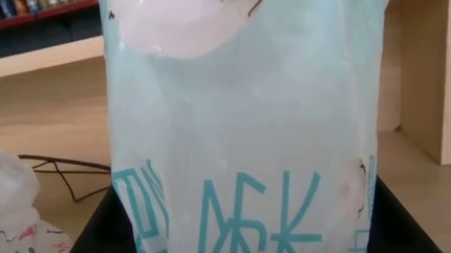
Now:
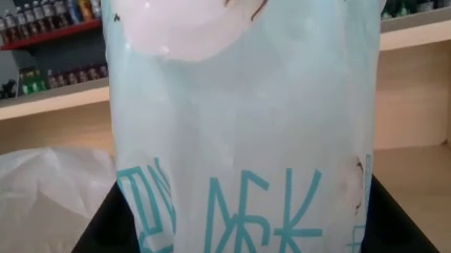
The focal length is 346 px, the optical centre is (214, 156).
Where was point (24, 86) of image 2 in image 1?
out of view
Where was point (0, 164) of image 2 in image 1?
out of view
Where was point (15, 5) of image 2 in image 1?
out of view
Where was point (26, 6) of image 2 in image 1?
out of view
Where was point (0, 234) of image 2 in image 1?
out of view
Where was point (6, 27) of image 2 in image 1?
out of view
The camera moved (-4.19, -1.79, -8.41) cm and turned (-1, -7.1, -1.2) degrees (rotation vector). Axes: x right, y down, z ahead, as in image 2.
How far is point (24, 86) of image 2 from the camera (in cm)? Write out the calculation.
In image 1: out of view, so can't triangulate
Estimated depth ~ 247.2 cm
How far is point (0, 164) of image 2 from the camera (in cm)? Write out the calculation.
In image 1: out of view, so can't triangulate
Estimated depth ~ 33.4 cm
